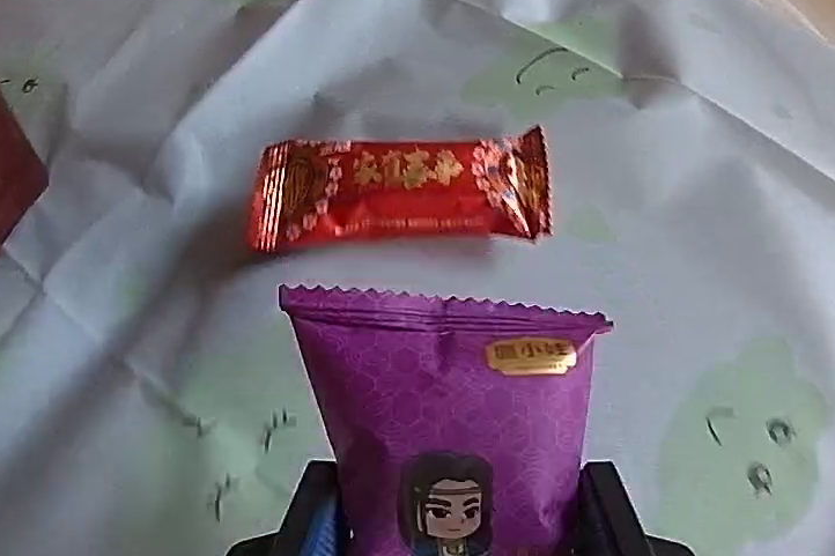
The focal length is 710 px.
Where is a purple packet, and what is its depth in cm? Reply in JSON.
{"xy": [451, 403], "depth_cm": 9.6}
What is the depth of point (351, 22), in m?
0.23
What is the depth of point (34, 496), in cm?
15.8
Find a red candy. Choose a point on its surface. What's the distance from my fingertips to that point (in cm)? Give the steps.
Where the fingertips would meet: at (463, 486), depth ≈ 12.9 cm
Red candy: at (316, 190), depth ≈ 18.7 cm
Ahead = object depth − fingertip depth = 18.7 − 12.9 = 5.8 cm
Right of the fingertips ≈ -3.9 cm
Down from the fingertips ≈ -6.3 cm
Straight-line distance = √(ahead² + right² + down²) = √(5.8² + (-3.9)² + (-6.3)²) = 9.4 cm
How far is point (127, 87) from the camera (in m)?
0.23
